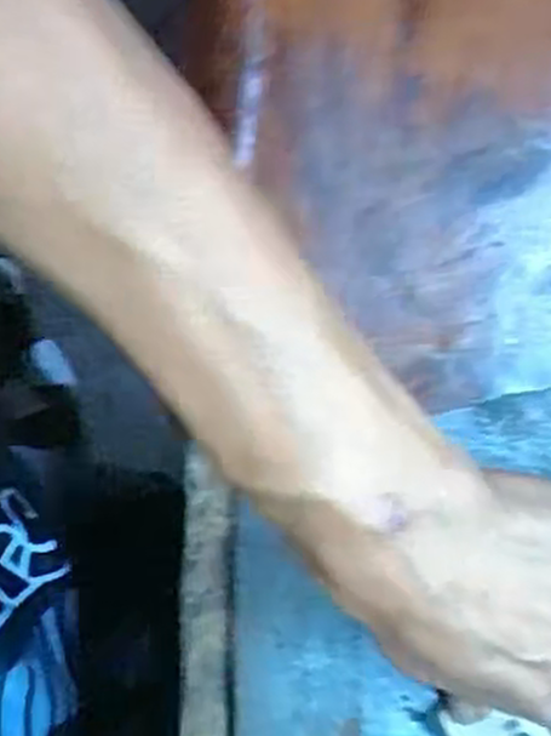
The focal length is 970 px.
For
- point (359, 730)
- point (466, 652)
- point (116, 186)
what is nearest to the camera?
point (116, 186)

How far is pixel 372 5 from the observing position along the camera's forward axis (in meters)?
0.434

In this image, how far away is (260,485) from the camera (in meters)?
0.263

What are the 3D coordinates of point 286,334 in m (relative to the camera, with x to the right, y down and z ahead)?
(0.003, -0.009, 0.248)

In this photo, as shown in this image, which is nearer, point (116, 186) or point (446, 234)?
point (116, 186)

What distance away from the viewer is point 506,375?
0.411 meters

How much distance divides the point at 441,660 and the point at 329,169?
0.700 feet

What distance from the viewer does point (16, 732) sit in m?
0.451

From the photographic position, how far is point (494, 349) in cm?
41.2

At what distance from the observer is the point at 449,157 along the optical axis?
0.421m

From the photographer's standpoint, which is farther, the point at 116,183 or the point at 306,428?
the point at 306,428

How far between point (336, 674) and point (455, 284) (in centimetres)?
16.9

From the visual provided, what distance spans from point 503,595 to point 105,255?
0.503 ft

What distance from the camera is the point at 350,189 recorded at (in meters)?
0.414

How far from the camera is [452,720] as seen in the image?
387 mm

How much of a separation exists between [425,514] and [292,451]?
0.145ft

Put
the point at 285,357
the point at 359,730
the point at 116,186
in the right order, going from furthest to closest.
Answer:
the point at 359,730, the point at 285,357, the point at 116,186

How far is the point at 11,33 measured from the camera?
0.702 feet

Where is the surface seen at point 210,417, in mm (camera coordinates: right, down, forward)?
(-17, 13, 256)

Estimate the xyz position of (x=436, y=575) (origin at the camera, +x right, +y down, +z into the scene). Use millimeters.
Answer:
(46, 58, 276)

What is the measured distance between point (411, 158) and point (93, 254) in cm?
22.3

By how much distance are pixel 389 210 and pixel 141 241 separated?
20.3 cm

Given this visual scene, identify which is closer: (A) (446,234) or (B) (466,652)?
(B) (466,652)
